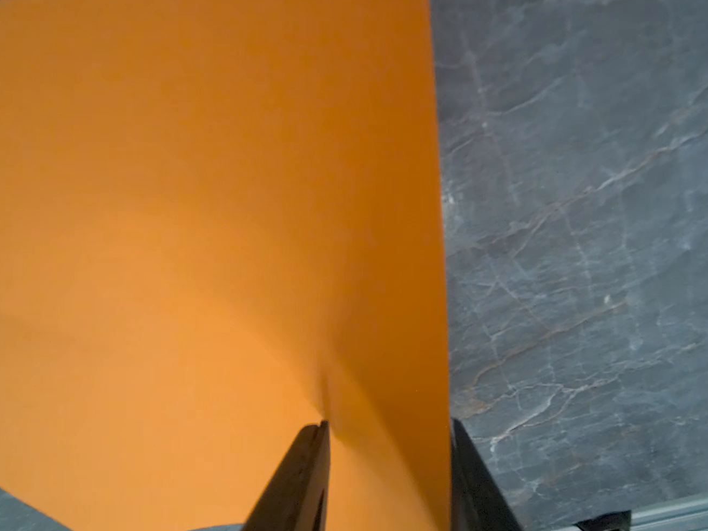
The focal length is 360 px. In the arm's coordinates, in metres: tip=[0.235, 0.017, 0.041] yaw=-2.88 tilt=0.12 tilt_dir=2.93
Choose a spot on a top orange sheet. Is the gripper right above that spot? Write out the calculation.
Top orange sheet: at (156, 230)
Where the gripper would land: (369, 359)
Offset right in the image ≈ -0.054 m
Offset up in the image ≈ 0.050 m
Image right, in the arm's axes = (cos(yaw), sin(yaw)) = (cos(-2.88), sin(-2.88)) = (-0.966, -0.259)
Image up, in the arm's axes = (-sin(yaw), cos(yaw)) = (0.259, -0.966)
Move = offset right * image right + offset up * image up = -0.054 * (-0.966, -0.259) + 0.050 * (0.259, -0.966) = (0.065, -0.034) m
Target = tip + move = (0.235, 0.017) + (0.065, -0.034) = (0.300, -0.017) m
Distance to move = sqrt(0.065^2 + (-0.034)^2) = 0.073 m
Lined up (within 0.02 m)? 0.073 >= 0.02, so no
